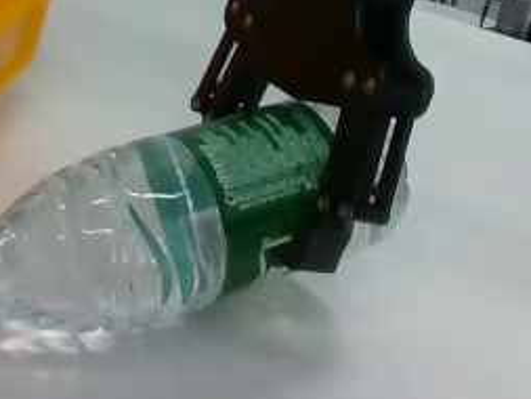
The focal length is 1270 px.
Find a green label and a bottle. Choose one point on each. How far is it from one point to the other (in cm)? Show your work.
Green label: at (261, 162), depth ≈ 42.7 cm
Bottle: at (162, 225), depth ≈ 40.7 cm
Offset across the image ≈ 3.8 cm
Depth offset = 42.7 - 40.7 = 2.0 cm
Straight-line distance = √(offset across the image² + depth offset²) = √(3.8² + 2.0²) = 4.3 cm
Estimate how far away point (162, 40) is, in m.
0.673
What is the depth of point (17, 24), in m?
0.517
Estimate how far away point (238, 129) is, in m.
0.438
